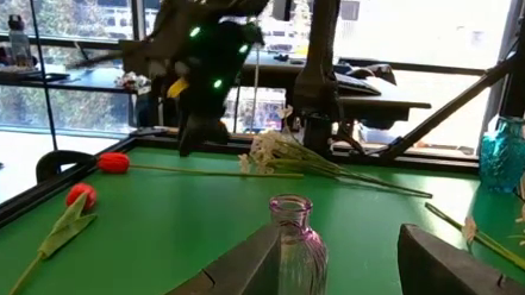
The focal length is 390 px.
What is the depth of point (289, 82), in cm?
102.9
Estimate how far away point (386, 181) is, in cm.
69.7
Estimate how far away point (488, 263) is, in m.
0.46
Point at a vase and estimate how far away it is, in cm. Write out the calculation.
Location: (506, 146)
Endpoints: (502, 192), (511, 116)
Apparent size = sqrt((511 - 502)**2 + (192 - 116)**2) = 77 px
Physical size ~ 13.6 cm
Depth = focal length * physical size / apparent size = 390 * 13.6 / 77 = 68.9 cm
